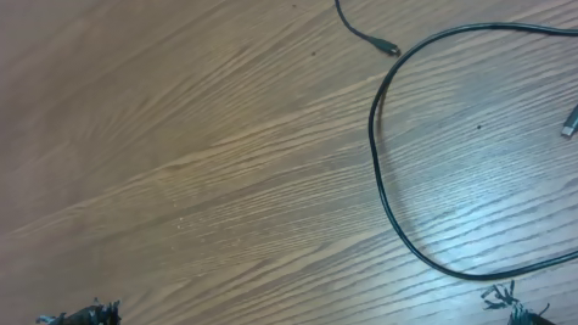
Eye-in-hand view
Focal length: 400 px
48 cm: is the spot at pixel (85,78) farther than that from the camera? yes
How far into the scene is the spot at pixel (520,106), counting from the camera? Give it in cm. 34.4 cm
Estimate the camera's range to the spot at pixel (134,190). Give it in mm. 574 mm
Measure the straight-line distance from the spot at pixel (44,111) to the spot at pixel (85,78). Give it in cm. 11.8 cm
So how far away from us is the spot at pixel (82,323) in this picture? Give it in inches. 3.2 in
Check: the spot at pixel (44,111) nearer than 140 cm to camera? yes
